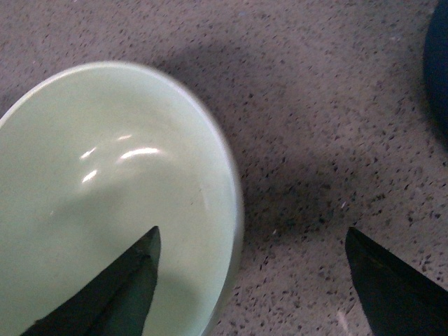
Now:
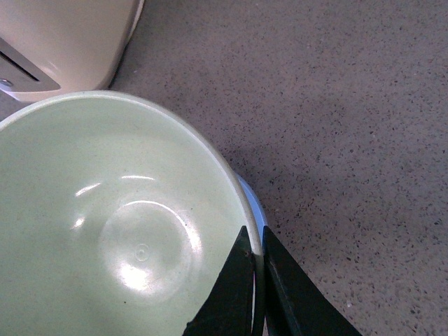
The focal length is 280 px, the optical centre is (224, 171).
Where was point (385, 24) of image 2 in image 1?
out of view
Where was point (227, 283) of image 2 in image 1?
on the gripper
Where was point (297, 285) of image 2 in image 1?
on the gripper
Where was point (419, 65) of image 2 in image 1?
out of view
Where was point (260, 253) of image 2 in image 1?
on the gripper
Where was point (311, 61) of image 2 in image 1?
out of view
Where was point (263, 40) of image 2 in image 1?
out of view
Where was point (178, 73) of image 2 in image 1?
out of view
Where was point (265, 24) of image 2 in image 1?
out of view
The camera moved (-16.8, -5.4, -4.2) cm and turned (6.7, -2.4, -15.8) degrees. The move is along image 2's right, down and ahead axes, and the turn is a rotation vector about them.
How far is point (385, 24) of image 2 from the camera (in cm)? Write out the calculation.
Match in image 1: out of view, so can't triangulate
Depth ≈ 26.8 cm
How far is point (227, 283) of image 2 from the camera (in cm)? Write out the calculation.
Match in image 1: it moves with the camera, so can't triangulate
Depth ≈ 7.1 cm
